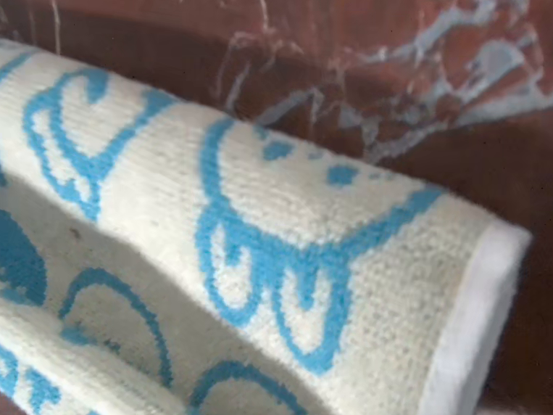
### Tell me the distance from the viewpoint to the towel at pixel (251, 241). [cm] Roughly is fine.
Maybe 10cm.

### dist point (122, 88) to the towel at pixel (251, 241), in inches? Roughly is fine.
Straight line: 2in.

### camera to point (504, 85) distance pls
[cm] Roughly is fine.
The depth is 9cm.

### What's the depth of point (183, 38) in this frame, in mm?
About 132mm from the camera.

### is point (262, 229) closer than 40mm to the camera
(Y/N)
N

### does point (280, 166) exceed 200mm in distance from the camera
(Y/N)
N

